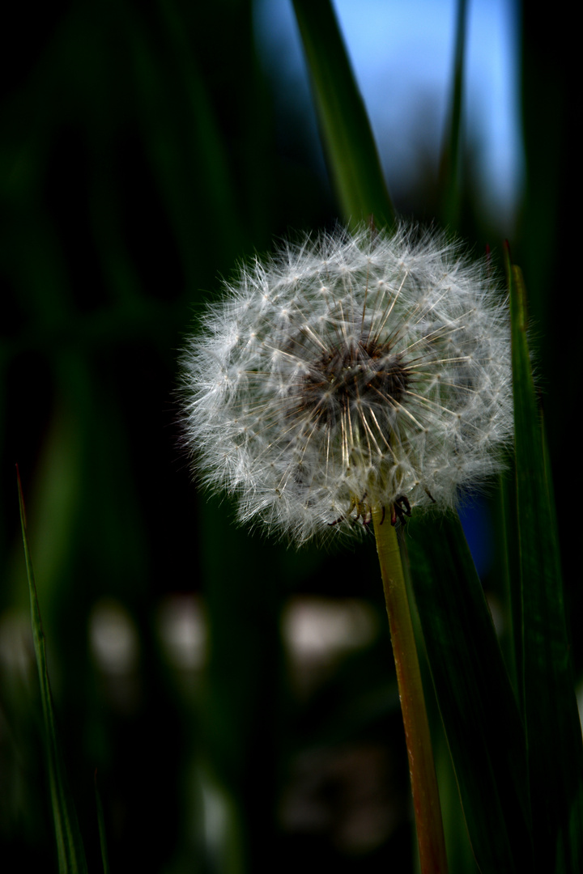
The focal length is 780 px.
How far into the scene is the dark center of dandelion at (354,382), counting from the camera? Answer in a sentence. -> The estimated depth of the dark center of dandelion at (354,382) from the camera is 4 inches.
